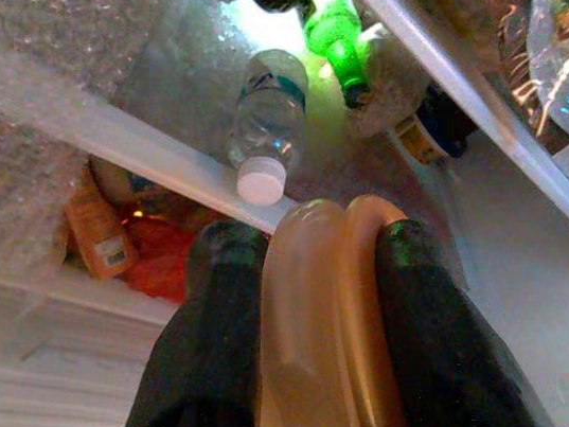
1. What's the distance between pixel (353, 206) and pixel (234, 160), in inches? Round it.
8 in
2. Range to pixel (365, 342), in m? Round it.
0.07 m
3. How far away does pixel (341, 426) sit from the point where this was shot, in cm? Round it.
6 cm
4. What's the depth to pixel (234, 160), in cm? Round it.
29 cm
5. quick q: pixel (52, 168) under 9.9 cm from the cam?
no
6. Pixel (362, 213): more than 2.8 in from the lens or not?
yes
